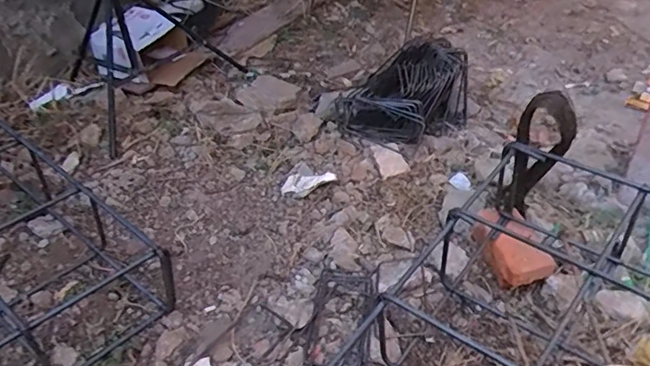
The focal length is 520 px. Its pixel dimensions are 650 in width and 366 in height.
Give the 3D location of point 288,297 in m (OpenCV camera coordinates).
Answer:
(-0.067, 0.210, 0.950)

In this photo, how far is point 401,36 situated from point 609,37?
694 mm

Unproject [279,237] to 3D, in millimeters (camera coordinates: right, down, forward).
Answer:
(-95, 113, 1084)

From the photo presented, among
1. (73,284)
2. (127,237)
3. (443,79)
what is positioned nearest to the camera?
(73,284)

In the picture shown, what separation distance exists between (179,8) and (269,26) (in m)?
0.349

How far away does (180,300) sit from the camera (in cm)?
94.5

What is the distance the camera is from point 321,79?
1.669m

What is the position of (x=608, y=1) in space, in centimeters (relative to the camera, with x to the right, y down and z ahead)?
(104.9, -67.3, 192.1)

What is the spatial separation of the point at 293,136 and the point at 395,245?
47.1cm

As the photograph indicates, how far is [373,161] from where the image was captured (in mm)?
1301

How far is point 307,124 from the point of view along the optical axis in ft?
4.628

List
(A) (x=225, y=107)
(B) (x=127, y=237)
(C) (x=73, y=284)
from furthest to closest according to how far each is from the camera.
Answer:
(A) (x=225, y=107), (B) (x=127, y=237), (C) (x=73, y=284)

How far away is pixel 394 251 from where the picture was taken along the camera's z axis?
1.052 metres

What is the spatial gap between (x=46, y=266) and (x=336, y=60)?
43.06 inches

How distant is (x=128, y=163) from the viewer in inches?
50.66

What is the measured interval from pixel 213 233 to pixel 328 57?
89.3 cm

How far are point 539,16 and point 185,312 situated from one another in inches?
64.80

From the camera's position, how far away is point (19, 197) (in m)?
1.129

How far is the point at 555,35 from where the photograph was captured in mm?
1758

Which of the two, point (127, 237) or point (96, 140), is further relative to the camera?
point (96, 140)

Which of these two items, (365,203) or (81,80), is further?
(81,80)

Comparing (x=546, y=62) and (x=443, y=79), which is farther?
(x=546, y=62)

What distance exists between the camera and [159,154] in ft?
4.355
